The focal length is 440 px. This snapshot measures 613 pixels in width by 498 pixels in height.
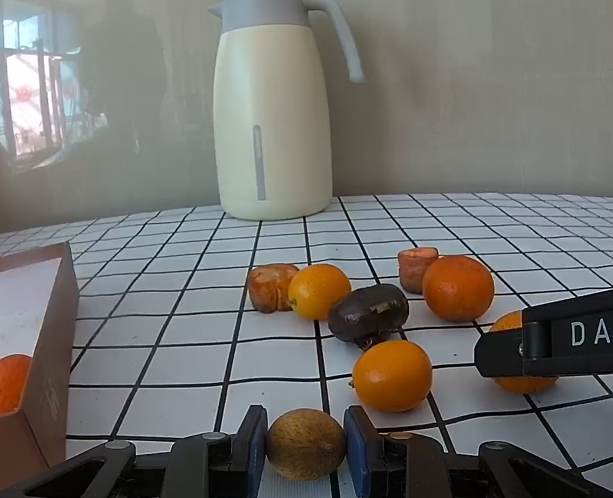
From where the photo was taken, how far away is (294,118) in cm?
44.9

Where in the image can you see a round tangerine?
[458, 288]

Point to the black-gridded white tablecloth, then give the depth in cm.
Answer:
[190,341], 24.3 cm

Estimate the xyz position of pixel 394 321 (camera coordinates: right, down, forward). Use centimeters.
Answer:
(4.4, 3.6, 21.7)

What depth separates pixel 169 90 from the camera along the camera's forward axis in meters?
0.559

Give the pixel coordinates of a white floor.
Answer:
(101,367)

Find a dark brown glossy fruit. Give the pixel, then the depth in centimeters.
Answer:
[369,311], 21.2 centimeters

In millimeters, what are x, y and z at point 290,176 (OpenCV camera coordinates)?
(-17, -77, 462)

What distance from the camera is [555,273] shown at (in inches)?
12.29

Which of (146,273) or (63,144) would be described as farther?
(63,144)

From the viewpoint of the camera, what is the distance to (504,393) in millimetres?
180

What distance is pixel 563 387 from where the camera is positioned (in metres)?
0.179

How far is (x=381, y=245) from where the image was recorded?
38.3 centimetres

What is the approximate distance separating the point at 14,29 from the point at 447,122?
668mm

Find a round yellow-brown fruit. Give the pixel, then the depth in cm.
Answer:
(305, 444), 12.4 cm

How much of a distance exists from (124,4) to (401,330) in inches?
22.63

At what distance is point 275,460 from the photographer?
0.126m

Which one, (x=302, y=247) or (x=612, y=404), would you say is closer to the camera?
(x=612, y=404)

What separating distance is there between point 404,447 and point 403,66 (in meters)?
0.560

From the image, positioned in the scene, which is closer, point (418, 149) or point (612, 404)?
point (612, 404)

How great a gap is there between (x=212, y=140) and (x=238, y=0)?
8.24 inches

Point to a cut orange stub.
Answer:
(416,267)

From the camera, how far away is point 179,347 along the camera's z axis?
23.7cm
